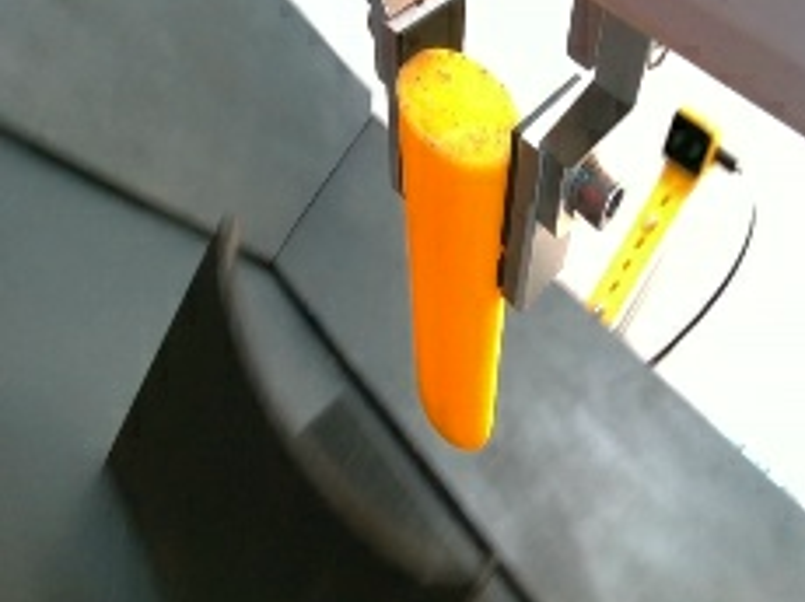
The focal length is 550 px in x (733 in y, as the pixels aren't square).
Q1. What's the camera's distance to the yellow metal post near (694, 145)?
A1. 497 mm

